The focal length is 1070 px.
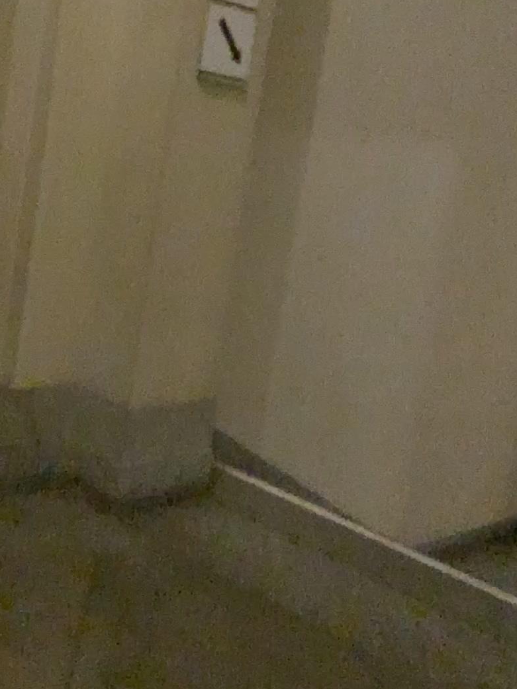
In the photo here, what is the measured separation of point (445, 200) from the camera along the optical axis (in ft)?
16.2

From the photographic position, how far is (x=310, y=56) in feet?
13.3

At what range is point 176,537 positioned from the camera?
3.20 metres

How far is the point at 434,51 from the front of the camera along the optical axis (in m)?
4.64

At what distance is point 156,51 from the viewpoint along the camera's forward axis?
10.4 ft

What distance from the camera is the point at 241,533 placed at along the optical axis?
333 cm

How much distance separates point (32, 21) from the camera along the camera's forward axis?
10.1 ft

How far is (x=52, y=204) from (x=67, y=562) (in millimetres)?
1106

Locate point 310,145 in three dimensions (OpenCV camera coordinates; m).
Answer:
(0.21, -0.79, 4.19)

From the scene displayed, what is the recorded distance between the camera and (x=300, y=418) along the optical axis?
456 cm

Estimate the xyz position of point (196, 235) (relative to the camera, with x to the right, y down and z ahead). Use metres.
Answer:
(-0.20, -0.35, 3.35)

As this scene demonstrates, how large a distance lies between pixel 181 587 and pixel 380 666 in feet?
1.84

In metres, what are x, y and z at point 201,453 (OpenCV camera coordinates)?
(-0.19, 0.36, 3.60)

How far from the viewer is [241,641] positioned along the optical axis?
264cm

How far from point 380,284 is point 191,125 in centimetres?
173
